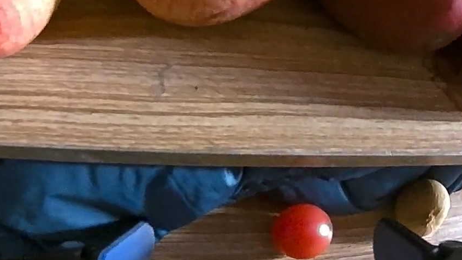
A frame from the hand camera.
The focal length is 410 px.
**Do you know how wide the cherry tomato is? Give it in centimeters. Leave out the unit.**
2.6

**How far off is the cherry tomato at (302, 231) from the small brown fruit at (422, 206)? Give it in centimeters. Leave out the unit.**
6.0

